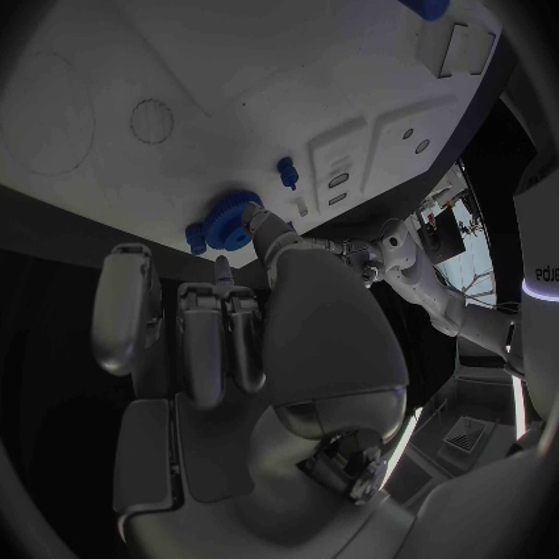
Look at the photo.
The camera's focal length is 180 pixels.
Q: Which has the lower depth value, the spot at <234, 134> or the spot at <288, 149>?
A: the spot at <234, 134>
Q: Which has the lower depth value, the spot at <388, 191> or the spot at <265, 174>?
A: the spot at <265, 174>
Q: Which has the lower depth value, the spot at <253, 196> or the spot at <191, 103>?
A: the spot at <191, 103>
Q: Give me the direct distance from the spot at <376, 124> to the spot at <191, 103>. A rough figure will do.
A: 0.15 m
Q: how far apart the spot at <234, 134> and the spot at <265, 174>
A rough figure will do.
A: 0.05 m
